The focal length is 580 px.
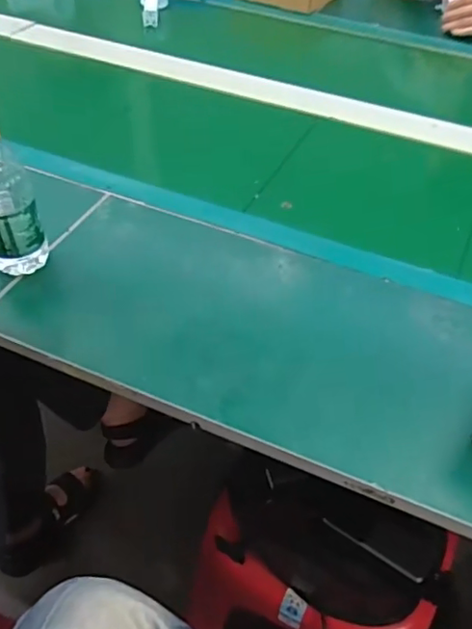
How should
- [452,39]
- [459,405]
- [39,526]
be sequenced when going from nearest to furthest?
[459,405]
[39,526]
[452,39]

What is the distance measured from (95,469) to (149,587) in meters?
0.269

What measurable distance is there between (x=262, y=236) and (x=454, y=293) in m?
0.231

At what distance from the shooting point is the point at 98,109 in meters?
1.650

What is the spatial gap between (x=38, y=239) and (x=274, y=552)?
0.448m

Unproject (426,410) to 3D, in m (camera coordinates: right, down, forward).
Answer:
(0.178, 0.090, 0.531)

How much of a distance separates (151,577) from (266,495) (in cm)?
61.7

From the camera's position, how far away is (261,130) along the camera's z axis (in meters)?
1.543

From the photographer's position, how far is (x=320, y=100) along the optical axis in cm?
96.5

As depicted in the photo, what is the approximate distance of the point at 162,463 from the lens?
1.268 m

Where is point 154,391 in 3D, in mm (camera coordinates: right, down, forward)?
(-74, 70, 524)

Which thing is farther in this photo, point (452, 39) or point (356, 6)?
point (356, 6)

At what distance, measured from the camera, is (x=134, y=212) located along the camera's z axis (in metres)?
0.721

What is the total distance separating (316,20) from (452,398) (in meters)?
1.051

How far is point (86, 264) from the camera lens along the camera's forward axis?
670mm

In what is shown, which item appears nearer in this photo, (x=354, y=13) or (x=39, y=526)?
(x=39, y=526)

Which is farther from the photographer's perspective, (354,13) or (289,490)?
(354,13)

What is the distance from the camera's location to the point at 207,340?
0.588 metres

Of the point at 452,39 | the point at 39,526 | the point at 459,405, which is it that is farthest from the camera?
the point at 452,39

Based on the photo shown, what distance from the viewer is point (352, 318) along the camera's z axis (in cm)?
61.4

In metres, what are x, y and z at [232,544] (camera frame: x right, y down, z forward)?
(-0.004, 0.277, 0.682)

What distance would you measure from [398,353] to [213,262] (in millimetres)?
237

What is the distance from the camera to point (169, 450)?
4.194ft
